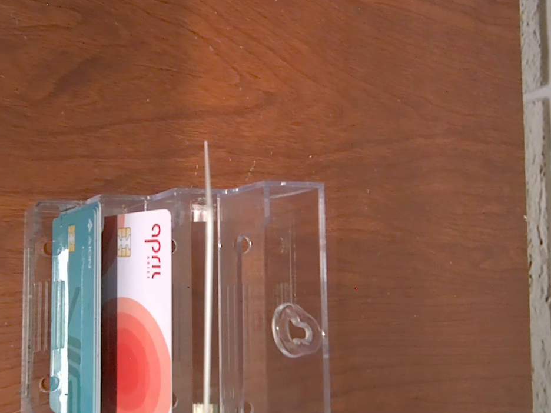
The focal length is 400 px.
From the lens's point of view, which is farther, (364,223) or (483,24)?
(483,24)

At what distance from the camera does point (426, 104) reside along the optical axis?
332 mm

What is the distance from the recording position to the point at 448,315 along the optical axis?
320mm

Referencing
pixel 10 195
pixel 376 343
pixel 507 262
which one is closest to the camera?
pixel 10 195

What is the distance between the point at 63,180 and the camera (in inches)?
7.43

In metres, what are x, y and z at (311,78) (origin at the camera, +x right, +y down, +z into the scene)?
(0.021, -0.079, 0.278)

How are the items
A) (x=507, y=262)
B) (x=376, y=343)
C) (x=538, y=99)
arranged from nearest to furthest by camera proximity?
(x=376, y=343), (x=507, y=262), (x=538, y=99)

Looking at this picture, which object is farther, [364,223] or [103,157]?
[364,223]

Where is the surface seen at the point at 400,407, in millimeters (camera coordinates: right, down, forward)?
(83, 131, 288)

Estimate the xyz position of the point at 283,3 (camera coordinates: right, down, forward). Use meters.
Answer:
(0.002, -0.124, 0.272)

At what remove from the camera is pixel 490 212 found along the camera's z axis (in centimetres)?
35.7

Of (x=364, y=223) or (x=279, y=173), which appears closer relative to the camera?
(x=279, y=173)

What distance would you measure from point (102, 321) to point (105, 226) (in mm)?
37

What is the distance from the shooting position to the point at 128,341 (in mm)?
144

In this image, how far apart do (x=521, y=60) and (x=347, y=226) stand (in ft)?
0.790

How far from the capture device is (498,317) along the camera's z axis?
349mm

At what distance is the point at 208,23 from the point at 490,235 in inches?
10.57

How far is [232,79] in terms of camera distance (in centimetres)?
24.6

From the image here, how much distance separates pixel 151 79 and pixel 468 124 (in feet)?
0.845

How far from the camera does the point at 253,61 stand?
255mm

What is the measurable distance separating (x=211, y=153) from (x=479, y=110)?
0.241m

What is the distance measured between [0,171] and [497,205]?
0.362 meters

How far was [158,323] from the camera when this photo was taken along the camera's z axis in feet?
0.457
